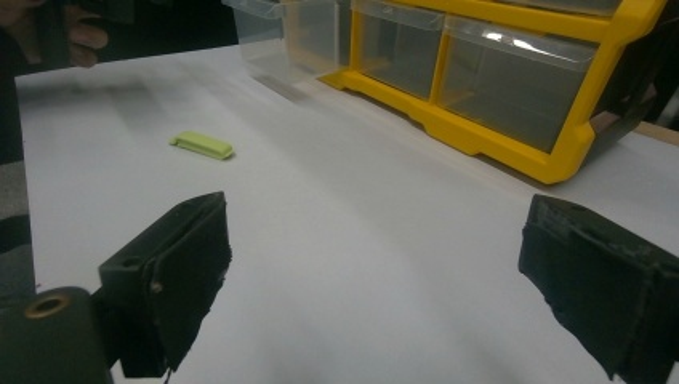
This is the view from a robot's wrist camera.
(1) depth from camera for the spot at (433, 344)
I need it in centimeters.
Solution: 16.9 cm
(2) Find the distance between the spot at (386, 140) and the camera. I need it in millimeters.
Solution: 332 mm
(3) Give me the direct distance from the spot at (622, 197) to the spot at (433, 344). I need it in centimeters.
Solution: 20.8 cm
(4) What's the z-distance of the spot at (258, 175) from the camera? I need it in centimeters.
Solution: 28.1 cm
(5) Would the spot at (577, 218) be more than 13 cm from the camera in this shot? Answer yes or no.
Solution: no
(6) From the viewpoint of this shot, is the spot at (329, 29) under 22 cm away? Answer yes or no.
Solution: no
